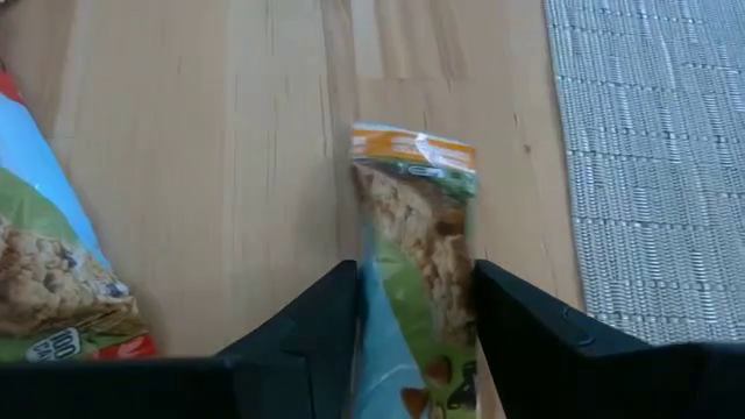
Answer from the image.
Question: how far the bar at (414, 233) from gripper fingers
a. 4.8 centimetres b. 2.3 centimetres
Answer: b

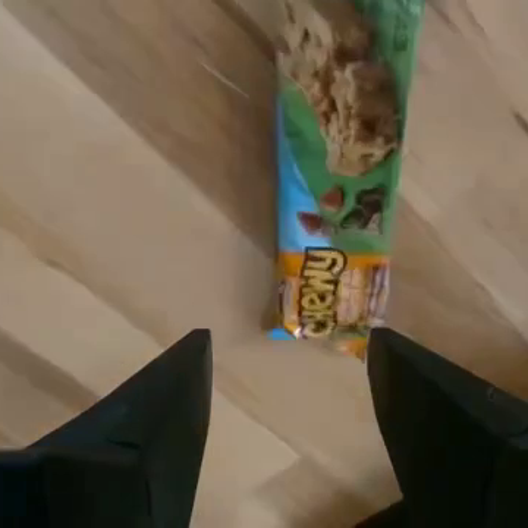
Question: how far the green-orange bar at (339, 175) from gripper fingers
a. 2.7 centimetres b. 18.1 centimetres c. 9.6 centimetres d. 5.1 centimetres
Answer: d

